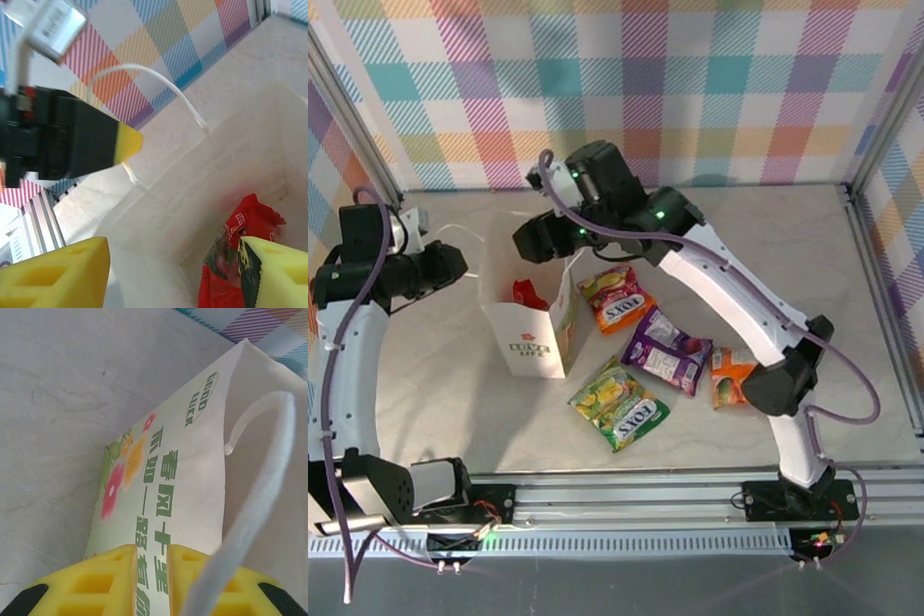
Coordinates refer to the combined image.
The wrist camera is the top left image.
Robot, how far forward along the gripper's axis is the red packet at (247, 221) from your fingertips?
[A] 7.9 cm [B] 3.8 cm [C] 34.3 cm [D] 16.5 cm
D

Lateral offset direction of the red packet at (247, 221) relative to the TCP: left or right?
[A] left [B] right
B

